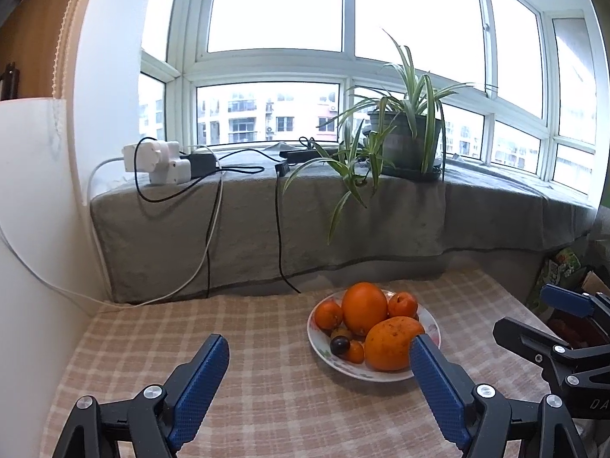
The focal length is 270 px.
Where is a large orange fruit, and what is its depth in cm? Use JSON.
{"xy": [391, 343], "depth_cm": 27.2}
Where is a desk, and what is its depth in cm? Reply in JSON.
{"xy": [281, 432], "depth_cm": 23.4}
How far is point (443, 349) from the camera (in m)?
0.338
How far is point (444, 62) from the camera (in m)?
0.974
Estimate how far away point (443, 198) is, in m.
0.447
